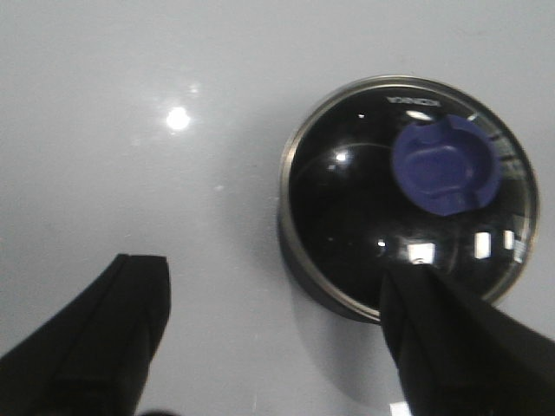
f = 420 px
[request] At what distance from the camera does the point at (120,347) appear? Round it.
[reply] 8 centimetres.
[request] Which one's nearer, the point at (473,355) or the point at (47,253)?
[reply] The point at (473,355).
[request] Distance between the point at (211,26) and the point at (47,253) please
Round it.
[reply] 25 centimetres.
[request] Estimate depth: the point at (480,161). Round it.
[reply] 24 centimetres.
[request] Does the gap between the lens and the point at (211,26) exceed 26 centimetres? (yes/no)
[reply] Yes.
